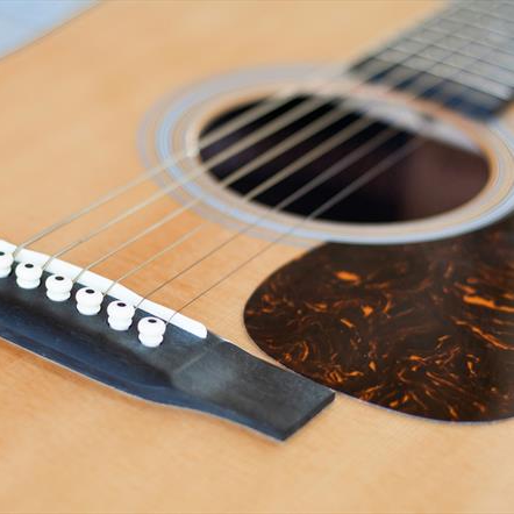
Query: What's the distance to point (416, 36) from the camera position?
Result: roughly 62.0 centimeters
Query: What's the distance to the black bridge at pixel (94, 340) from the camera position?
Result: roughly 44.6 centimeters
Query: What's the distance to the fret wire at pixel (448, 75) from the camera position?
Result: roughly 59.5 centimeters
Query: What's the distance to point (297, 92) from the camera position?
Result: roughly 59.2 centimeters
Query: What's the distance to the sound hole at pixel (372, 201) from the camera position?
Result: roughly 57.5 centimeters
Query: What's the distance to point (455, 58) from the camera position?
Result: roughly 60.4 centimeters
